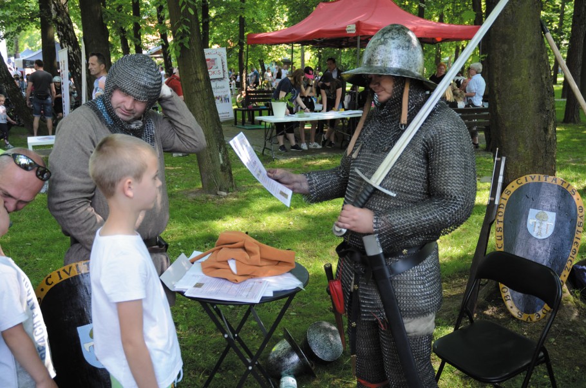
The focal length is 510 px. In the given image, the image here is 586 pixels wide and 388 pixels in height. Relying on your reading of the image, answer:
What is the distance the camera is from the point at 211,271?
2365 millimetres

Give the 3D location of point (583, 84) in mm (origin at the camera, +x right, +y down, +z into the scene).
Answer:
(7474, -2806, 13039)

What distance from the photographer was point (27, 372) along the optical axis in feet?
6.07

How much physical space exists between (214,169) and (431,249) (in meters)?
4.92

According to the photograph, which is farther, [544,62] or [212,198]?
[212,198]

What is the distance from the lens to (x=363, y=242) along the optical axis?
2080mm

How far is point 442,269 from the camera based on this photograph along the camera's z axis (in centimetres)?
462

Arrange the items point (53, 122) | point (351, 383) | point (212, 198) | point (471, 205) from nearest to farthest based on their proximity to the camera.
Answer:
point (471, 205)
point (351, 383)
point (212, 198)
point (53, 122)

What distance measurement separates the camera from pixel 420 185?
2.09 metres

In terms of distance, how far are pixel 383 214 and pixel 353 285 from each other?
16.5 inches

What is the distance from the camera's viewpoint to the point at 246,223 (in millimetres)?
5965

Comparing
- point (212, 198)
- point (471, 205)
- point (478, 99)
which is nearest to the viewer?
point (471, 205)

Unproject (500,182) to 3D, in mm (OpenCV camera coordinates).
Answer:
(1401, -76, 3432)

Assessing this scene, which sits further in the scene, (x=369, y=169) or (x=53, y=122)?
(x=53, y=122)

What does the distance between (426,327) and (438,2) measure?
15.7 metres

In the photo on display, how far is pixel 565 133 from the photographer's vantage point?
11.8 metres

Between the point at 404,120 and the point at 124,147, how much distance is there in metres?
1.11

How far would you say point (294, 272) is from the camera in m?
2.42

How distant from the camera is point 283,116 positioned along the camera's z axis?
30.9 feet

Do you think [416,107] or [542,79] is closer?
[416,107]

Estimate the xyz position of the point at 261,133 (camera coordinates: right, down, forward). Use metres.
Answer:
(-0.78, -1.51, 12.74)

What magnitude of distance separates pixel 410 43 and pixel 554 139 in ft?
6.48

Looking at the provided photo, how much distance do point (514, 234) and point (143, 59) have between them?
267 centimetres
